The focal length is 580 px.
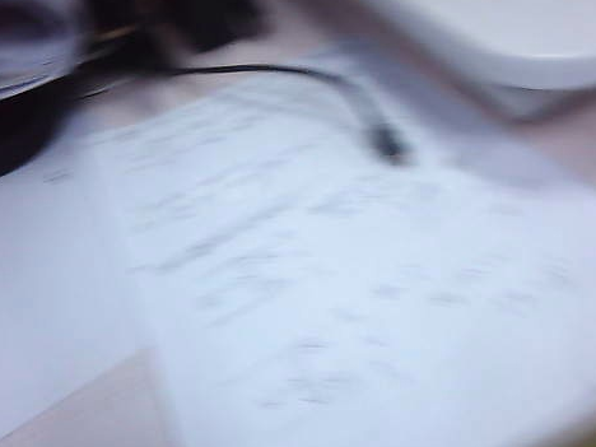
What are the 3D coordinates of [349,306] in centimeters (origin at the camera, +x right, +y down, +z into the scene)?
(2.3, 3.6, 25.3)

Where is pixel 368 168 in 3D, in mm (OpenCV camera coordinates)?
(39, -30, 319)

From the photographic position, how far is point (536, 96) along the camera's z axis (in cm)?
30.3

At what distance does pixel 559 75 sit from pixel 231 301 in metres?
0.192

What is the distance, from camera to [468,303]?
24.2cm

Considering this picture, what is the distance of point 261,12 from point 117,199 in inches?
7.83

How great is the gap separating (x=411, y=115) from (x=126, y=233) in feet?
0.588

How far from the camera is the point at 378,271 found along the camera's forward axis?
0.264 metres

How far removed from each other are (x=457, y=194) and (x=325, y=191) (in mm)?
69

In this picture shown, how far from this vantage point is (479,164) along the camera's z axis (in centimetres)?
30.5

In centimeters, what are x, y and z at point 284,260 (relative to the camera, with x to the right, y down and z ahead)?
(-0.7, 1.8, 28.1)

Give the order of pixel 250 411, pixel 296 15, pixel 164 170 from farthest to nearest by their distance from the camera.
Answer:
pixel 296 15
pixel 164 170
pixel 250 411

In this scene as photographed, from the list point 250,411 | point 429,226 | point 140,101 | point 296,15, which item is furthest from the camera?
point 296,15

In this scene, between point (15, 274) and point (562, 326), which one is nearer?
point (562, 326)

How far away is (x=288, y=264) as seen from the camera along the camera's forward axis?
0.279 meters

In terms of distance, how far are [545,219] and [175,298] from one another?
0.178 metres

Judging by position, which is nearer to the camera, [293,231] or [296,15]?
[293,231]

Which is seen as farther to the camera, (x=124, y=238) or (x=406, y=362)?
(x=124, y=238)

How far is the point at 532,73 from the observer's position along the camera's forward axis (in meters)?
0.287

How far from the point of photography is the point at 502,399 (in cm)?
20.9

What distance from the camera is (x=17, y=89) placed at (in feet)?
1.230

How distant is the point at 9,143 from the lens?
383 mm

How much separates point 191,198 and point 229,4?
0.610 ft
